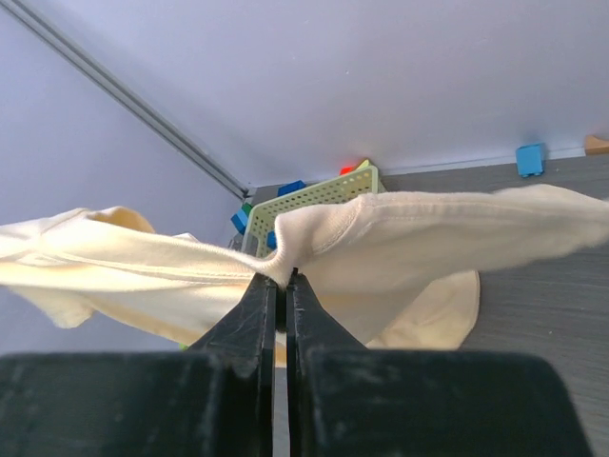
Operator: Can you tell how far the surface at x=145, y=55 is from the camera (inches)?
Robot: 29.9 in
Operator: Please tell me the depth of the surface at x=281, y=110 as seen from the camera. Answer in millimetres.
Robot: 776 mm
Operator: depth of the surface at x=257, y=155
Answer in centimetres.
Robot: 94.9 cm
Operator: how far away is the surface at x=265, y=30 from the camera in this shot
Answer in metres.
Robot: 0.619 m
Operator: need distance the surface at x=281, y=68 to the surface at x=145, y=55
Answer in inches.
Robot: 11.0 in
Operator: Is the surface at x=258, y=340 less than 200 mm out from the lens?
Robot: yep
